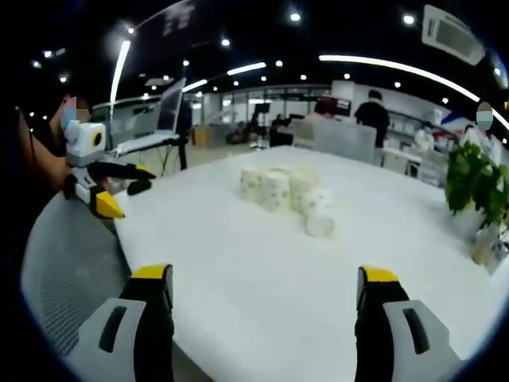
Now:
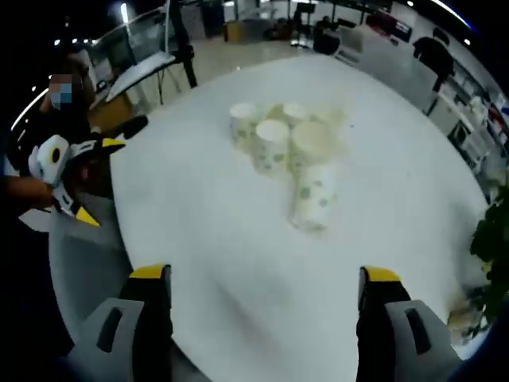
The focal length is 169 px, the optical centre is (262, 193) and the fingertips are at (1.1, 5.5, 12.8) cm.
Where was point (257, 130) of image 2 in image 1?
[266, 175]
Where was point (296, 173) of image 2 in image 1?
[298, 205]
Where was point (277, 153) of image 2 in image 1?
[284, 190]
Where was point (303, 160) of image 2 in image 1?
[303, 191]
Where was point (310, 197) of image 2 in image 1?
[317, 205]
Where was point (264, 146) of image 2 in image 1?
[274, 184]
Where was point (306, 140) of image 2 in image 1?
[303, 176]
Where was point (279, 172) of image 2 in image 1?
[285, 208]
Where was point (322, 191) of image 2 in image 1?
[325, 201]
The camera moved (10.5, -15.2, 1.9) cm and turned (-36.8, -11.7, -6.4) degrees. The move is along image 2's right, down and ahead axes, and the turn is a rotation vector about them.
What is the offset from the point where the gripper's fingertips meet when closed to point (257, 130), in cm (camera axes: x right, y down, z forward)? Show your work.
In image 1: (266, 175)
Lens distortion: small
With the camera's turn undone = (266, 175) rotated by (36.8, 11.7, 6.4) degrees = (321, 36)
Parallax in y = 36 - 130 = -94 px
Pixels from centre = 36 - 193 = -157 px
Depth = (focal length × move down - pixels from centre × move ahead) / parallax = (169 × (-15.2) - (-157) × 1.9) / (-94) = (-2568.8 - (-298.3)) / (-94) = -2270.5 / (-94) = 24.2 cm
Right of the camera ≈ -0.8 cm
Down from the camera ≈ -9.6 cm
From the fingertips = (right, down, depth) - fingertips = (-0.8, -9.6, 24.2) - (1.1, 5.5, 12.8) = (-1.9, -15.1, 11.4) cm
If I closed now, would that point be between the fingertips? no
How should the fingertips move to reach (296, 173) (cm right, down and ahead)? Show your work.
In image 1: (298, 205)
Lens distortion: small
With the camera's turn undone = (298, 205) rotated by (36.8, 11.7, 6.4) degrees = (353, 88)
Parallax in y = 88 - 173 = -85 px
Pixels from centre = 88 - 193 = -105 px
Depth = (focal length × move down - pixels from centre × move ahead) / parallax = (169 × (-15.2) - (-105) × 1.9) / (-85) = (-2568.8 - (-199.5)) / (-85) = -2369.3 / (-85) = 27.9 cm
Right of the camera ≈ 5.7 cm
Down from the camera ≈ -3.5 cm
From the fingertips = (right, down, depth) - fingertips = (5.7, -3.5, 27.9) - (1.1, 5.5, 12.8) = (4.6, -9.0, 15.1) cm
If I closed now, would that point be between the fingertips? no
